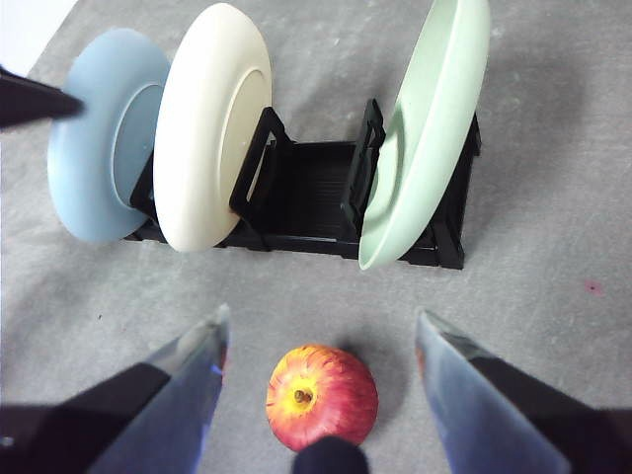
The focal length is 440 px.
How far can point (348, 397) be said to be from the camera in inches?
10.59

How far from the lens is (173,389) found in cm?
8.7

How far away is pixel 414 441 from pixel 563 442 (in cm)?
26.9

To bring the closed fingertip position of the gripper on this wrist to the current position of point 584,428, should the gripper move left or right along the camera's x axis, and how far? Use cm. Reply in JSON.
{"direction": "right", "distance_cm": 3.3}

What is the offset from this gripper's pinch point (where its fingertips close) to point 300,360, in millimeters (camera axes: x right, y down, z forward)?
(-15, 55, 154)

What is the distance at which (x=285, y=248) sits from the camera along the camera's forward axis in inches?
16.12

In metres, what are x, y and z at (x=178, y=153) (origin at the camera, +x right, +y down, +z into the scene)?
(-0.091, -0.051, 0.279)

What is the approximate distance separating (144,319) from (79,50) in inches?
23.27

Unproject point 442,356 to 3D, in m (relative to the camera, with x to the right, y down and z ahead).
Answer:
(0.027, 0.027, 0.100)

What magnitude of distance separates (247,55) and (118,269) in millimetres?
290

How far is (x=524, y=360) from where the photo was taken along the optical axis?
0.295 m

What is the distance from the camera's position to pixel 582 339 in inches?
11.33

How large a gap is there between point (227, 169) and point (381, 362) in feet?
0.608

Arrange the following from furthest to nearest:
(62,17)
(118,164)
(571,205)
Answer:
(62,17), (118,164), (571,205)

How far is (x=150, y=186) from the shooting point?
0.425 metres

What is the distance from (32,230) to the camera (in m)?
0.591

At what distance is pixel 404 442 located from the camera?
302 millimetres

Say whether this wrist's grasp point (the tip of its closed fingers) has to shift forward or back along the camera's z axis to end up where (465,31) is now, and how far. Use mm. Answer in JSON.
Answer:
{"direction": "forward", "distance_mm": 71}

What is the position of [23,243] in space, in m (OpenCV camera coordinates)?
(-0.394, 0.010, 0.586)

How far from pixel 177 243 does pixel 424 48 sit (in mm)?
238

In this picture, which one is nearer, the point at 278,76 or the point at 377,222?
the point at 377,222

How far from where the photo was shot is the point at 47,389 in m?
0.448

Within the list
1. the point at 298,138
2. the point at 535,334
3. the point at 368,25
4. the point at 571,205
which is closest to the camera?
the point at 535,334

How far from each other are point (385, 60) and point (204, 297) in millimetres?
309

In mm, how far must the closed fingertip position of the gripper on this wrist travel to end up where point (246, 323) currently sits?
26

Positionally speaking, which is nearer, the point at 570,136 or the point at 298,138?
the point at 570,136

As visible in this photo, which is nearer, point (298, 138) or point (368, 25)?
point (298, 138)
